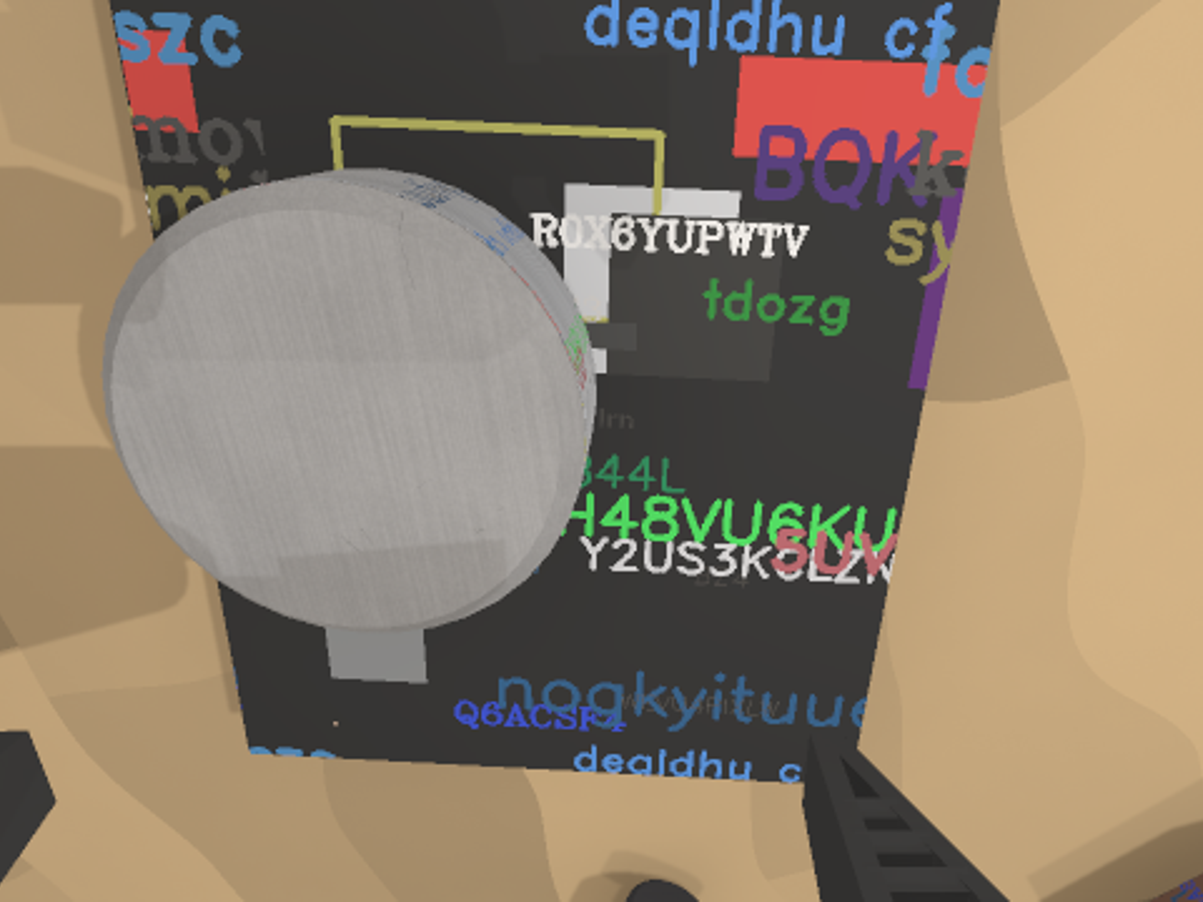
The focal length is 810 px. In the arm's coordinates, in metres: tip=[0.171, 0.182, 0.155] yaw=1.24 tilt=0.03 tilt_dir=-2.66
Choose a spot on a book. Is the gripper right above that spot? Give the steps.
Book: pixel (708, 316)
Going straight down, the gripper lands at: (516, 505)
Gap right in the image ≈ 0.035 m
Gap up in the image ≈ 0.026 m
Image right, in the arm's axes = (cos(yaw), sin(yaw)) = (cos(1.24), sin(1.24)) = (0.325, 0.946)
Image up, in the arm's axes = (-sin(yaw), cos(yaw)) = (-0.946, 0.325)
Move = gap right * image right + gap up * image up = 0.035 * (0.325, 0.946) + 0.026 * (-0.946, 0.325) = (-0.013, 0.042) m
New position = tip + move = (0.171, 0.182) + (-0.013, 0.042) = (0.158, 0.224) m
Distance to move = sqrt((-0.013)^2 + 0.042^2) = 0.044 m
Lined up (within 0.02 m)? 0.044 >= 0.02, so no
